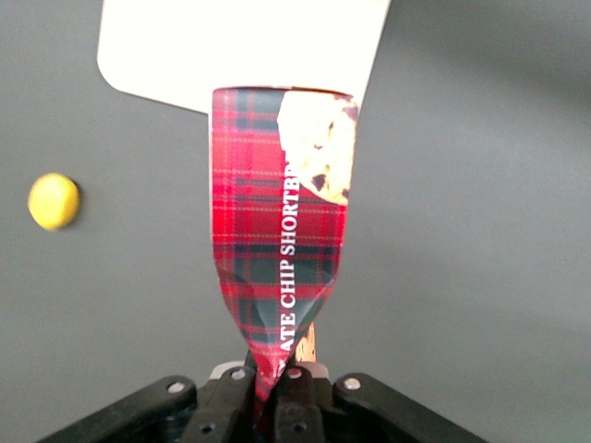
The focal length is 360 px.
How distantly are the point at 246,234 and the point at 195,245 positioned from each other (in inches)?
18.89

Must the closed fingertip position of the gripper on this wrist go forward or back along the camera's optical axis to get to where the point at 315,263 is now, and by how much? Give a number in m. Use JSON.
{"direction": "back", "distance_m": 0.057}

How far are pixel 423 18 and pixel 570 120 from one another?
0.918 ft

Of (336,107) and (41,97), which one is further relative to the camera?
(41,97)

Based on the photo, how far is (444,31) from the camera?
1.655 feet

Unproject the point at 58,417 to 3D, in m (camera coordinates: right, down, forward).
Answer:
(-0.416, 0.333, 0.620)

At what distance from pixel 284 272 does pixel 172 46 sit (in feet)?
1.63

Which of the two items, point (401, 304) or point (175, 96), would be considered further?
point (401, 304)

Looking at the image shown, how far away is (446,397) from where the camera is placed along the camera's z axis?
663 mm

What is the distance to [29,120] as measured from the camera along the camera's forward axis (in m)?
0.52

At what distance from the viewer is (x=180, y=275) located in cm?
57.5

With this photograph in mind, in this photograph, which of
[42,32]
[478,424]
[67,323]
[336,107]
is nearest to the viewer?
[336,107]

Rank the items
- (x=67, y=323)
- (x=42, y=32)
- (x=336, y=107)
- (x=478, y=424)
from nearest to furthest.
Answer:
(x=336, y=107), (x=42, y=32), (x=67, y=323), (x=478, y=424)

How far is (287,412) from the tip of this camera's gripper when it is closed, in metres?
0.07

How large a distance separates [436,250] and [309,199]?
1.785 feet

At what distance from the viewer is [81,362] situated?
602 mm

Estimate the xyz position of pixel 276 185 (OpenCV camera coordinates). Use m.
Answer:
(-0.006, -0.011, 0.101)

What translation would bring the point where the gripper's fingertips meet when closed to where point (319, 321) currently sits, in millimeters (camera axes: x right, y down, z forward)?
(49, 108, 441)

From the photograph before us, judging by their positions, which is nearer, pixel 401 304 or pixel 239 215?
pixel 239 215

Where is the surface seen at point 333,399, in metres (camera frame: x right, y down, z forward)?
(0.011, 0.052, 0.108)

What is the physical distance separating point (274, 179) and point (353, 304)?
535 mm

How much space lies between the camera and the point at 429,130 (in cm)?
54.9

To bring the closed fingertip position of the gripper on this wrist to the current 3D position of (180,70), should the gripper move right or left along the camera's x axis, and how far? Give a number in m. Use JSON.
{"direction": "left", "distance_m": 0.154}

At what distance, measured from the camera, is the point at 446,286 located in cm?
61.2

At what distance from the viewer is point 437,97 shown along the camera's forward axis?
0.53 metres

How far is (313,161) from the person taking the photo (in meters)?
0.10

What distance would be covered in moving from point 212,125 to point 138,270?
537 mm
